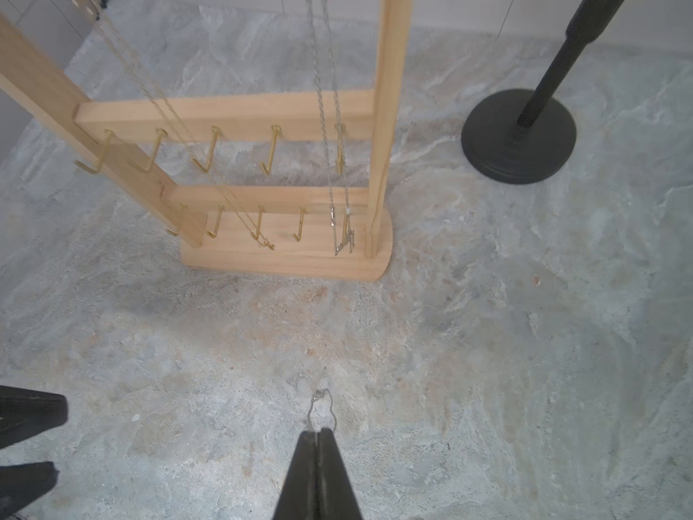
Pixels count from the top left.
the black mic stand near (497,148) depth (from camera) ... 361 mm.
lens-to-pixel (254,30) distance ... 478 mm.
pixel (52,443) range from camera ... 285 mm.
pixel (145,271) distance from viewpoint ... 349 mm.
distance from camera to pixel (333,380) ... 299 mm.
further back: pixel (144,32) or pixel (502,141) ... Pixel (144,32).
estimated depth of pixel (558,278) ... 325 mm.
